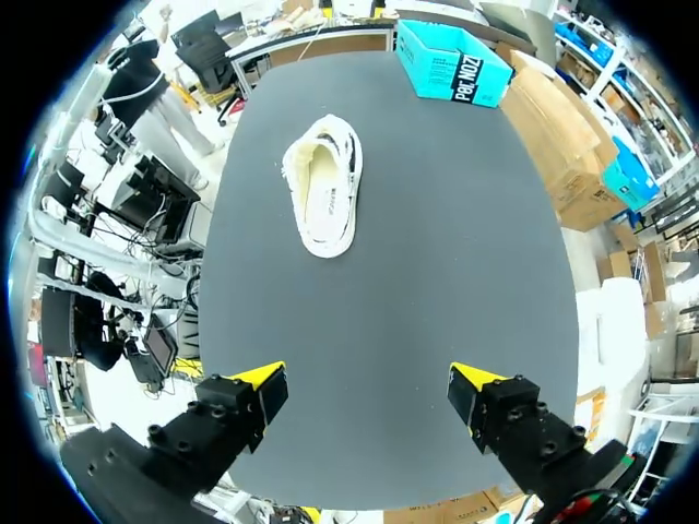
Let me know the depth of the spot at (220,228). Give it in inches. ~13.9 in
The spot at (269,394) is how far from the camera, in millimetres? ~82 mm
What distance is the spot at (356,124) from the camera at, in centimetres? ~39.2 cm
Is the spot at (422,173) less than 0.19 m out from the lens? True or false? False
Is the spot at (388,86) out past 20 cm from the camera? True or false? True
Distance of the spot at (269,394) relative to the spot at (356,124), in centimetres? ~47.6 cm
